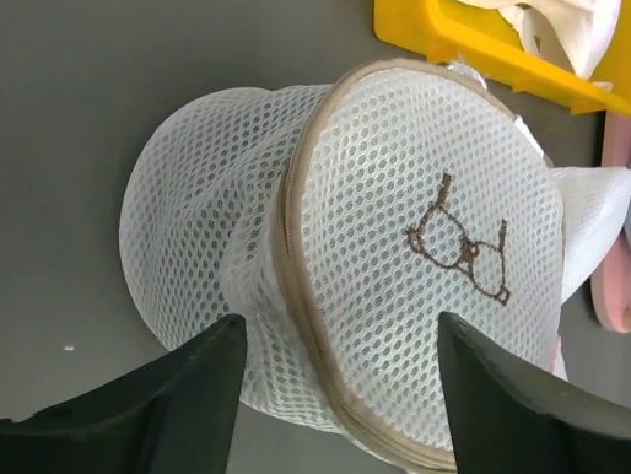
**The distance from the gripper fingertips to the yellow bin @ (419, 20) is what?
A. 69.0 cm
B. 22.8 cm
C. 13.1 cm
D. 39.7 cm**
B. 22.8 cm

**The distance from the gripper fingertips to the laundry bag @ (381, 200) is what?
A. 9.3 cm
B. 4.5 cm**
B. 4.5 cm

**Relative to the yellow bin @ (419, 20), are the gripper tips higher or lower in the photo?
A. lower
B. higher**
A. lower

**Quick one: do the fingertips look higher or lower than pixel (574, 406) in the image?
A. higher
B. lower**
A. higher

